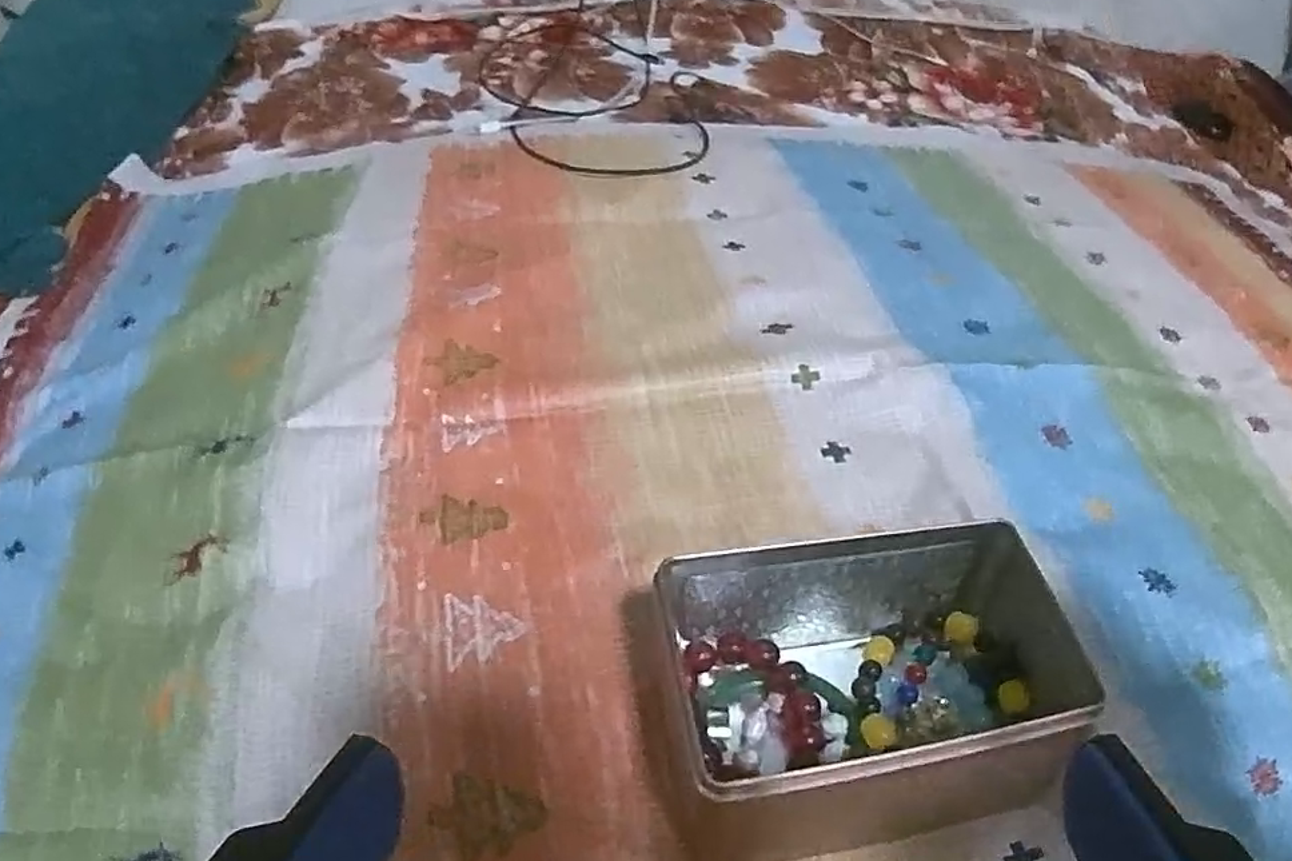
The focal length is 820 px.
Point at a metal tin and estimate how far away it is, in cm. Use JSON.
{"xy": [817, 598], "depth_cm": 31.7}
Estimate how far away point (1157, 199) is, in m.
0.78
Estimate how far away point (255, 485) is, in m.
0.37
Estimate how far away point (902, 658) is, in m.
0.33
